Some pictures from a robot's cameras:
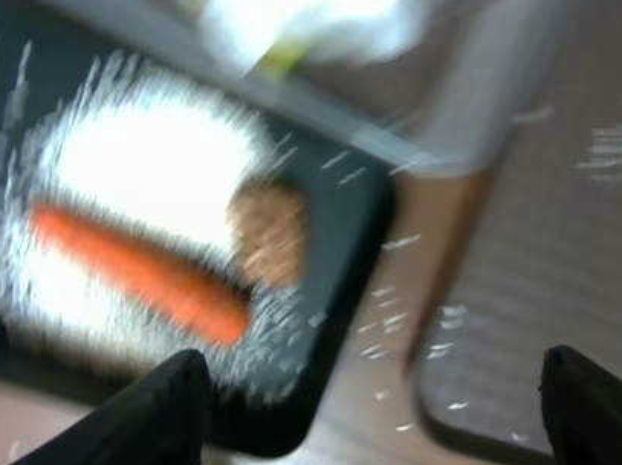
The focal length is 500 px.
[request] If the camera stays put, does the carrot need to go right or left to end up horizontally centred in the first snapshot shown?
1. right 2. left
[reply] 1.
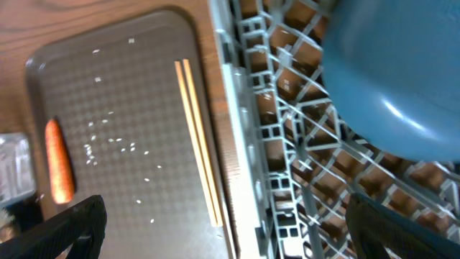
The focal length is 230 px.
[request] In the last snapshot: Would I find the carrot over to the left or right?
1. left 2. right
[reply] 1.
